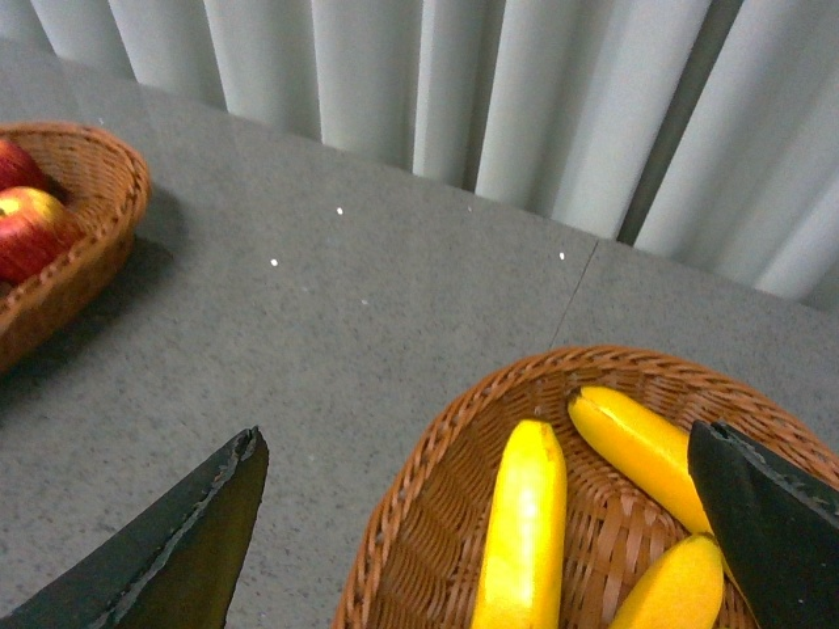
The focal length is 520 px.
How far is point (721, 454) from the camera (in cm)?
9.4
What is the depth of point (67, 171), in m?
0.488
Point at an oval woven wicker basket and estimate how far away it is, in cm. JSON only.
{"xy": [414, 570], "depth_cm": 26.1}
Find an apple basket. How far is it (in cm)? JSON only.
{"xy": [97, 173], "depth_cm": 47.9}
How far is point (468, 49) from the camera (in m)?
0.485
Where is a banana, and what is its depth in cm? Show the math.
Location: (519, 583)
Endpoints: (489, 522), (564, 530)
Apparent span = sqrt((564 - 489)**2 + (530 - 522)**2) = 75 px
Real span ~ 3.7 cm
Distance from the camera = focal length * real span / apparent span = 520 * 3.7 / 75 = 25.7 cm
